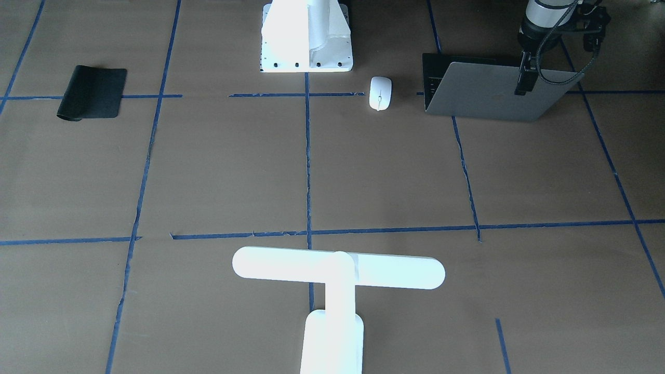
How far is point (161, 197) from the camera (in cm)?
85.4
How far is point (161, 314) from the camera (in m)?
0.751
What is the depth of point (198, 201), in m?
0.854
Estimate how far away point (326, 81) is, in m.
1.018
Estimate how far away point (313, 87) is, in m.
1.012
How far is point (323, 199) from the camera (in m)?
0.875
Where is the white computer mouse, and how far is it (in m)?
(380, 98), 0.972 m
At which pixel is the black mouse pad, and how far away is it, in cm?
(109, 82), 98.2 cm
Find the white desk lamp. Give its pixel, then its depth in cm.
(333, 336), 42.5 cm
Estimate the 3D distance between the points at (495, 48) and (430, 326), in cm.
85.8
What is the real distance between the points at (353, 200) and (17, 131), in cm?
86.5
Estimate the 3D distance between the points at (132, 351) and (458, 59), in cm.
111.2
